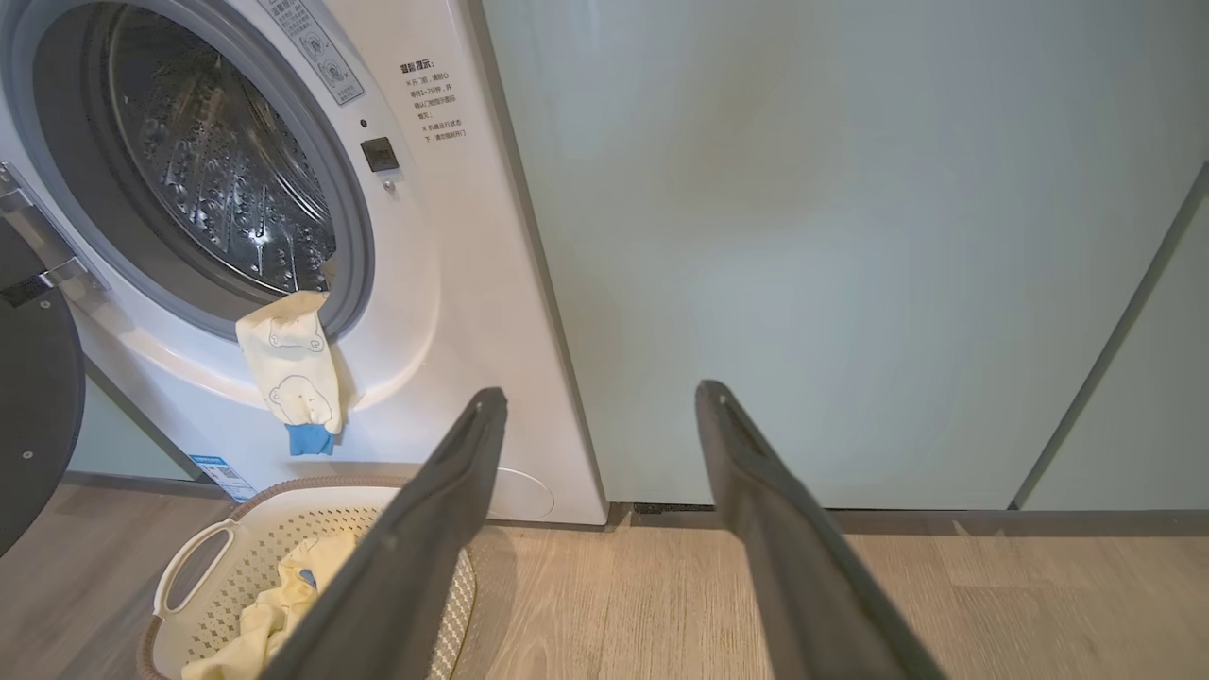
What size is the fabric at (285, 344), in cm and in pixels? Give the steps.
Physical size: about 13.9 cm
Endpoints: (279, 300), (296, 425)
Size in the image = sqrt((296 - 279)^2 + (425 - 300)^2) = 126 px
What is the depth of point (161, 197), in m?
0.483
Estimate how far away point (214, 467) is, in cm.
63.9
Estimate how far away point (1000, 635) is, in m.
0.434
